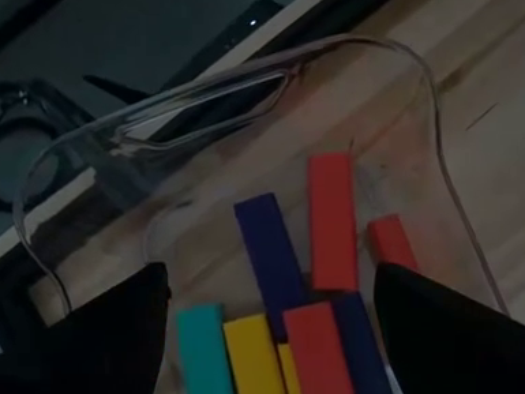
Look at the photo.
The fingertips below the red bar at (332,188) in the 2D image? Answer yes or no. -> Yes.
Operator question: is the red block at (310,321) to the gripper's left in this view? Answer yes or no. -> No.
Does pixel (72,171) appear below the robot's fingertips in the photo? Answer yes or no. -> No.
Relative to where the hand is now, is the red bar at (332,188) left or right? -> Right.
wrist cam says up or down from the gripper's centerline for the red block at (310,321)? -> Down.
